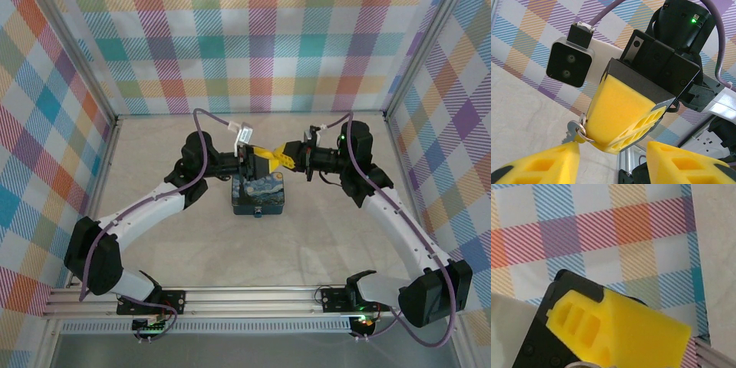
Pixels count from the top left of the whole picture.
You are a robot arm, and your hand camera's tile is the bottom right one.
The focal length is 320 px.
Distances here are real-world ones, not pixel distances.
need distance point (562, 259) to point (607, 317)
Close to 662 millimeters.

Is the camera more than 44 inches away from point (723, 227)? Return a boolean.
False

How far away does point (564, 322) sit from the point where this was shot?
I'd estimate 132 millimeters.

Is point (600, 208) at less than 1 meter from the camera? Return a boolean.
True

